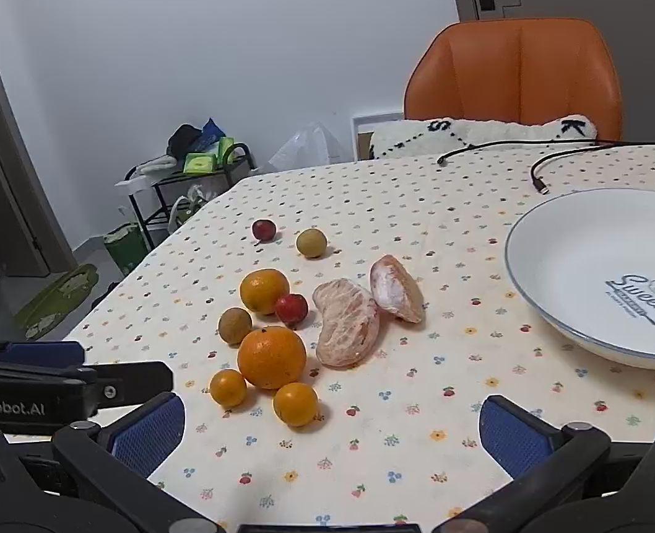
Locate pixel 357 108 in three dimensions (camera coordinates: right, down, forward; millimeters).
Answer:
(120, -638, 1798)

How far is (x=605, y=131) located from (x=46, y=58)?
8.680ft

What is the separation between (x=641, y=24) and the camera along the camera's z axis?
4.033 ft

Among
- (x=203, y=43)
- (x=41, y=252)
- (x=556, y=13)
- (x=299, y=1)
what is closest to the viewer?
(x=556, y=13)

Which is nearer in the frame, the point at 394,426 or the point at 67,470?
the point at 67,470

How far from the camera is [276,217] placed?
52.9cm

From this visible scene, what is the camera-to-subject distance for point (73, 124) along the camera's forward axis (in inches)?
88.88

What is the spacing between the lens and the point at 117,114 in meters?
2.14

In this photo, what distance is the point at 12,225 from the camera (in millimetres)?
2512

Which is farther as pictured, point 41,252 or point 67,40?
point 41,252

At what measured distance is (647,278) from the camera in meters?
0.28

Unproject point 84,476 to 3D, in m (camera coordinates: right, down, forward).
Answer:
(-0.042, 0.035, 0.065)

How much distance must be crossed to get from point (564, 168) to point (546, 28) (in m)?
0.51

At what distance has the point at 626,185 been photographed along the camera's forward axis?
0.40m

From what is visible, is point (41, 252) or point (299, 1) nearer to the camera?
point (299, 1)

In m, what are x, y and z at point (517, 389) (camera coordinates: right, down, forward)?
(0.106, 0.068, 0.237)

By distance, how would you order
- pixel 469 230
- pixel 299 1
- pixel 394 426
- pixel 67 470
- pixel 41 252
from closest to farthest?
pixel 67 470 → pixel 394 426 → pixel 469 230 → pixel 299 1 → pixel 41 252

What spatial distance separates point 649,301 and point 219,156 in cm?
185.1

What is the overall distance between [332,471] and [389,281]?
13.7cm

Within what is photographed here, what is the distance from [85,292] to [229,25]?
1544mm

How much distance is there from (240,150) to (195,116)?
29.3cm

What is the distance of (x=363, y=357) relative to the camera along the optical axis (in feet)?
0.95

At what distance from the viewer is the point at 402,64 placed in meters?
1.65
